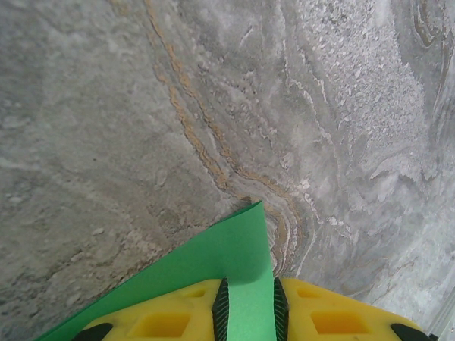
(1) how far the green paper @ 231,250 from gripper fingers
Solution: My estimate: 1.5 cm.
